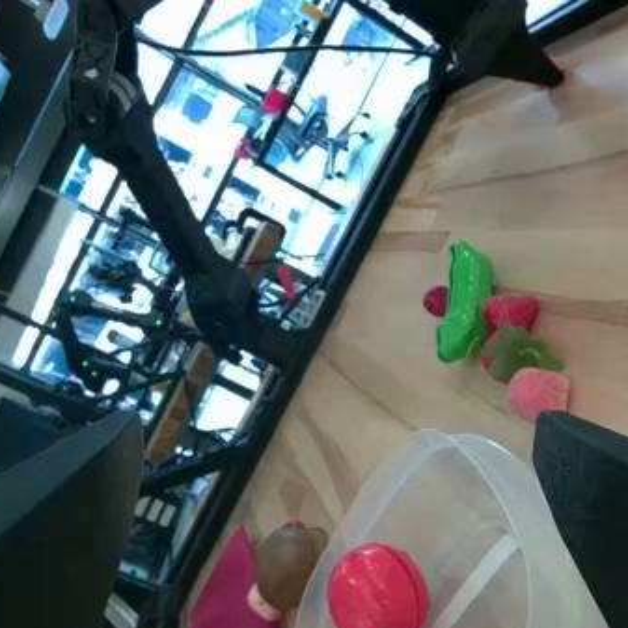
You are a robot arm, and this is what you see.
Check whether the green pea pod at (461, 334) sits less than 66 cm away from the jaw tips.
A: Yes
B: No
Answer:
A: Yes
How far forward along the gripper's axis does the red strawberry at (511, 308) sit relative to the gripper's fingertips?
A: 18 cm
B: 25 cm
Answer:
B: 25 cm
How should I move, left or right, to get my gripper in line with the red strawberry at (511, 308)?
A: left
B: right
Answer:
B: right
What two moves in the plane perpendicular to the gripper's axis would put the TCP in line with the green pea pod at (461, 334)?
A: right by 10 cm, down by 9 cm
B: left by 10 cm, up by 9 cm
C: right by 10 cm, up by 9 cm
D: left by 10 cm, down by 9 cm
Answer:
A: right by 10 cm, down by 9 cm
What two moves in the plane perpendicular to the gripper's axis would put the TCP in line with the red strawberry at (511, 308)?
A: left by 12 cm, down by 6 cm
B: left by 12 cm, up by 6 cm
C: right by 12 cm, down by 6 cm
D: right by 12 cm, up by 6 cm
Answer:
C: right by 12 cm, down by 6 cm
